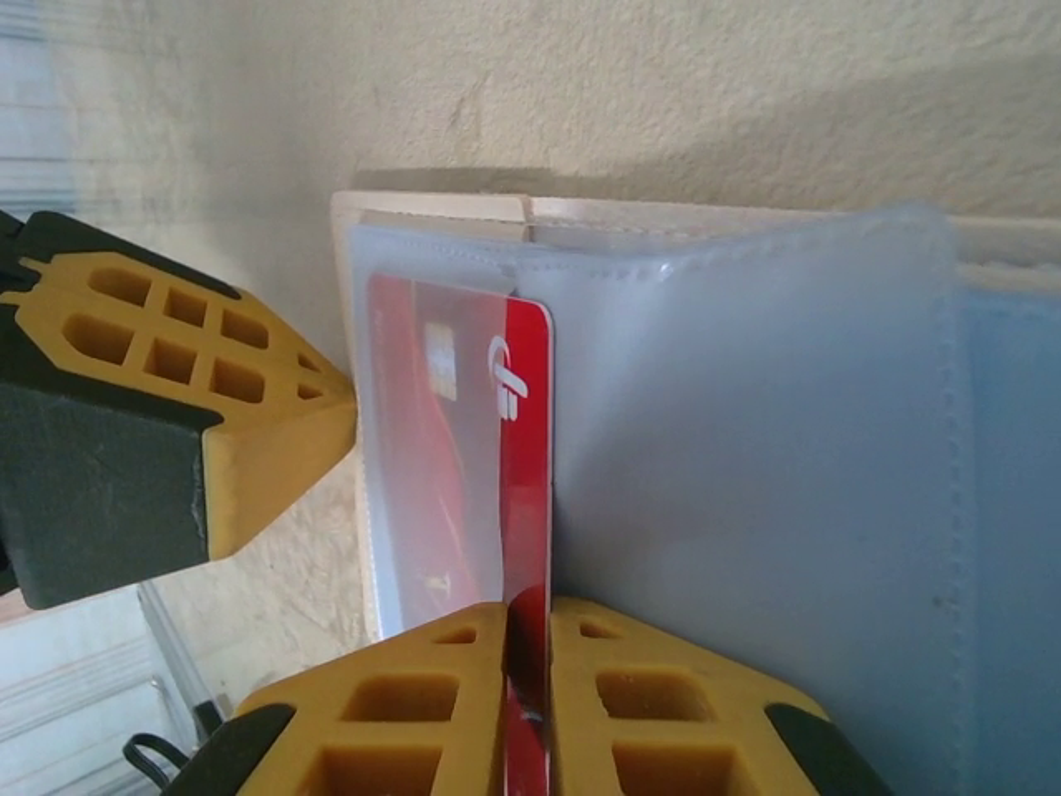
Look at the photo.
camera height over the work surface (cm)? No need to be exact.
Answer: about 6 cm
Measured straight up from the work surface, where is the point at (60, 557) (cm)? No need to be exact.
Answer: about 5 cm
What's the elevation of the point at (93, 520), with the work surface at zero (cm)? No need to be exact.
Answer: about 5 cm
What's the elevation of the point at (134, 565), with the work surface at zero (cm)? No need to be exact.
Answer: about 4 cm
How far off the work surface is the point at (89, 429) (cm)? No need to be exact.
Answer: about 5 cm
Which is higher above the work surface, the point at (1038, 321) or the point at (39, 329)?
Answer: the point at (39, 329)
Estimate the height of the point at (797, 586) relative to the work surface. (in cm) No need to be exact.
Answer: about 0 cm
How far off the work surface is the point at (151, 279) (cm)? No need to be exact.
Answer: about 3 cm
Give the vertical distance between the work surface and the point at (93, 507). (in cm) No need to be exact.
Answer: about 5 cm
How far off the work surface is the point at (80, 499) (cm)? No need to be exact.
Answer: about 5 cm
